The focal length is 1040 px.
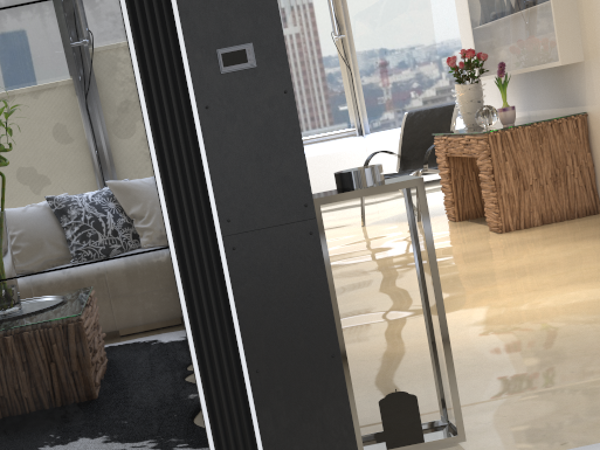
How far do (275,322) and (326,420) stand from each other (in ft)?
1.15

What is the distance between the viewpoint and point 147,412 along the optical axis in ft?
10.3

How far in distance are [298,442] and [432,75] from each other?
1034cm

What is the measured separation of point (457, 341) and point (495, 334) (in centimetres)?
17

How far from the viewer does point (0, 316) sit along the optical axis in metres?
3.05

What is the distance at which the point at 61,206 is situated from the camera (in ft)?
9.99

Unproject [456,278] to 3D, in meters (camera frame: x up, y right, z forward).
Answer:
(-0.32, 0.93, 6.30)

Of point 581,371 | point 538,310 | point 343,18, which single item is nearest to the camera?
point 581,371

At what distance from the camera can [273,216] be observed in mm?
3136

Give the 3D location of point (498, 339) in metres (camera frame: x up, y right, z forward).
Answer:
(-0.51, 0.87, 4.65)

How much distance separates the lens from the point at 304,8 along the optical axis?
42.1ft

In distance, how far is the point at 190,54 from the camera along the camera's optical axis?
3064 mm

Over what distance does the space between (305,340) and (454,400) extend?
1.73 feet

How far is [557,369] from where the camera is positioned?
4.02m

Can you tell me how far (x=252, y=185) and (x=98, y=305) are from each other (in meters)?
0.59

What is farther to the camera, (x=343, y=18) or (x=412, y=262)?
(x=343, y=18)

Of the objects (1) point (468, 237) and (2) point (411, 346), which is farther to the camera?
(1) point (468, 237)

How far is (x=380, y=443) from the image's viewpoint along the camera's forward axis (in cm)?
329

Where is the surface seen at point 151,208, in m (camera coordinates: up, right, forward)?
(0.05, -0.44, 3.08)

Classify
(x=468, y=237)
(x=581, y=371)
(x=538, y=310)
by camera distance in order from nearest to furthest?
(x=581, y=371), (x=538, y=310), (x=468, y=237)

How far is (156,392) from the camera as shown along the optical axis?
3.13 m

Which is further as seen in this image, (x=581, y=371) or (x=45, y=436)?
(x=581, y=371)

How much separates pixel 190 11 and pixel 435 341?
4.14 ft
